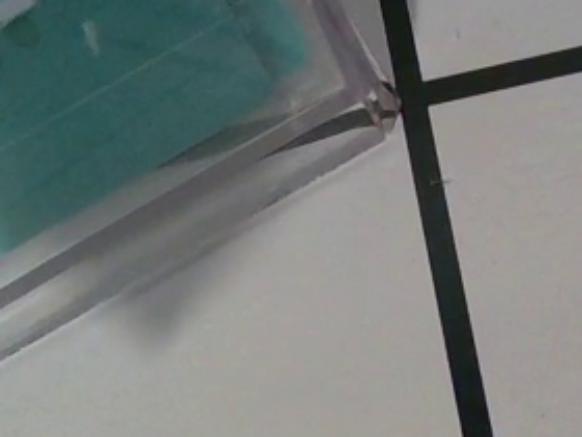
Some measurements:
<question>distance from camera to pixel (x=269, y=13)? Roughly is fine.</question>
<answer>11 centimetres.</answer>
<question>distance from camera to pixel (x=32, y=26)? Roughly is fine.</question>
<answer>10 centimetres.</answer>
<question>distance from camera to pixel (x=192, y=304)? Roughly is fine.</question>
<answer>12 centimetres.</answer>
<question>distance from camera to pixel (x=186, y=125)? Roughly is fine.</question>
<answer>12 centimetres.</answer>
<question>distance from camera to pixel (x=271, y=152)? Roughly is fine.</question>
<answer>12 centimetres.</answer>
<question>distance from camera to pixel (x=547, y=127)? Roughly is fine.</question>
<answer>11 centimetres.</answer>
